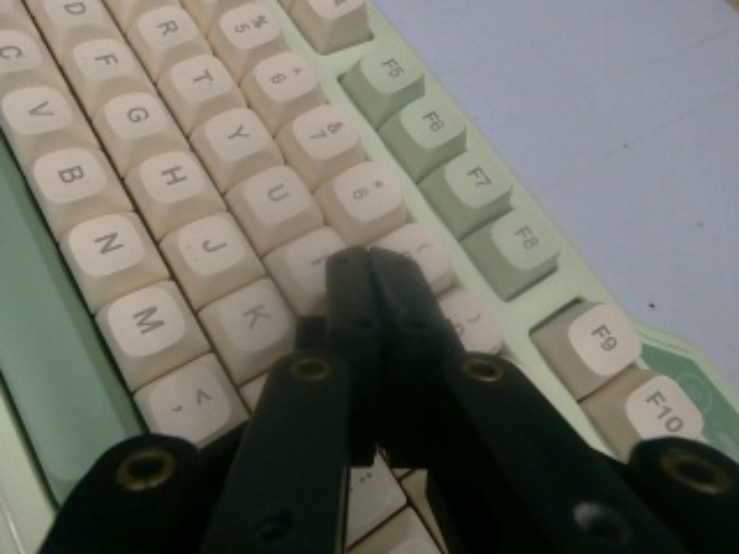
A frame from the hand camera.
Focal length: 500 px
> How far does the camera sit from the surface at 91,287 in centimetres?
10 centimeters, roughly.
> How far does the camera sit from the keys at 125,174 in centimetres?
11 centimeters, roughly.
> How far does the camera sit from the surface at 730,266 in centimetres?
20 centimeters, roughly.
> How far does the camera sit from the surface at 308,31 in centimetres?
14 centimeters, roughly.
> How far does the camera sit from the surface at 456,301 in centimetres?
11 centimeters, roughly.
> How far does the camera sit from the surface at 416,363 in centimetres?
8 centimeters, roughly.
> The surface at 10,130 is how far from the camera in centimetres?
Estimated at 10 centimeters.
